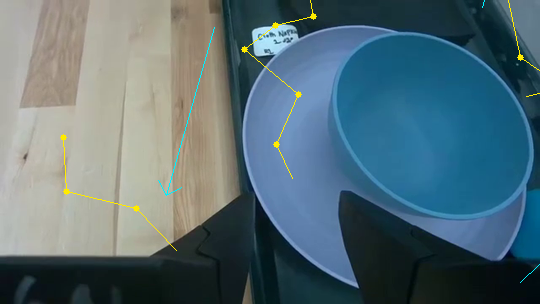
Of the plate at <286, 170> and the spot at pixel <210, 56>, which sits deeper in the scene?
The spot at pixel <210, 56>
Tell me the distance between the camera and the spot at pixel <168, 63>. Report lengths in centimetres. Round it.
28cm
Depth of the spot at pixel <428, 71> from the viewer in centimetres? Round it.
24cm
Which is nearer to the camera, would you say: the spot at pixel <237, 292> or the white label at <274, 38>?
The spot at pixel <237, 292>
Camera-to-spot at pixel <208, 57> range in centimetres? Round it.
29cm
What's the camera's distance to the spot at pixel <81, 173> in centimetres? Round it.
23cm
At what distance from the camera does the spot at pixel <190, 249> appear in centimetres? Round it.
6cm
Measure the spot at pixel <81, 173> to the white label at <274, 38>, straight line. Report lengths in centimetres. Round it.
23cm
